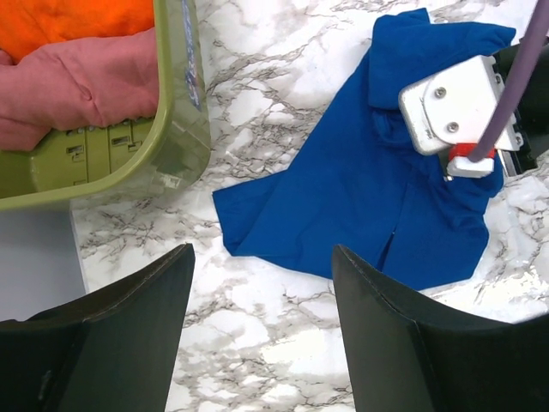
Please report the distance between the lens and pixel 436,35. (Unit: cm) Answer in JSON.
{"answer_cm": 32.1}
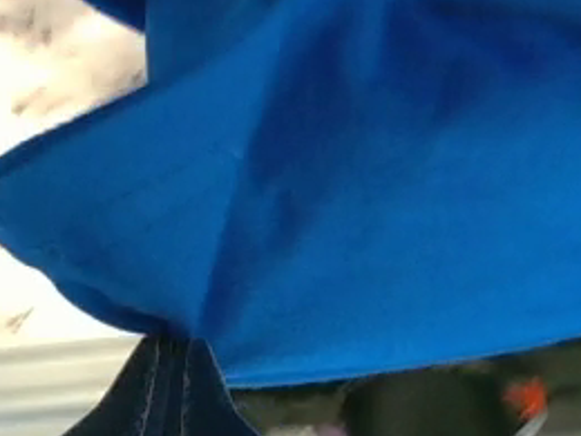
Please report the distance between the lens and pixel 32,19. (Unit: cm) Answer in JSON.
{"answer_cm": 20.3}
